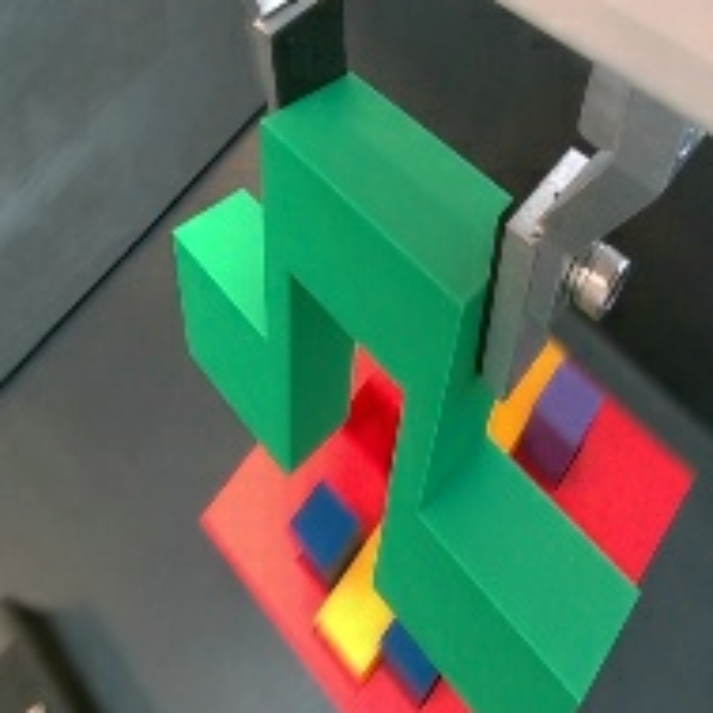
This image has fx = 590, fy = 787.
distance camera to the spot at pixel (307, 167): 13.4 centimetres
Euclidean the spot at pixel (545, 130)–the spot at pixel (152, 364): 34.3 centimetres
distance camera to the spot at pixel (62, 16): 50.3 centimetres
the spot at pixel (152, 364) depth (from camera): 49.9 centimetres
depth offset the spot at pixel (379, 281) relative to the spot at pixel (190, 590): -30.2 centimetres
